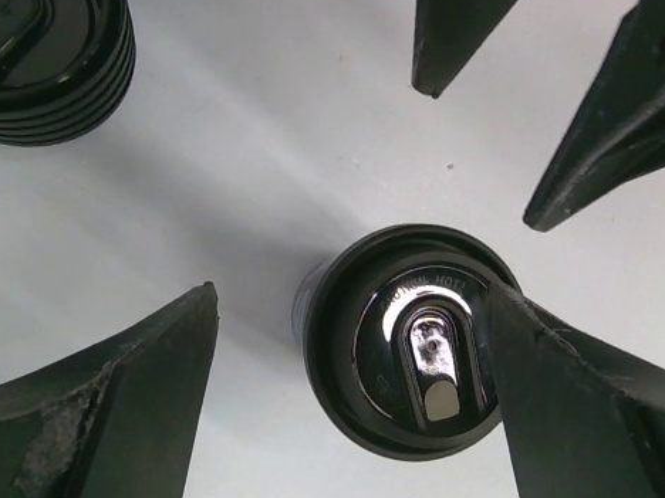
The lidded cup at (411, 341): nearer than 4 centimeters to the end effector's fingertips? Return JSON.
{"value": false}

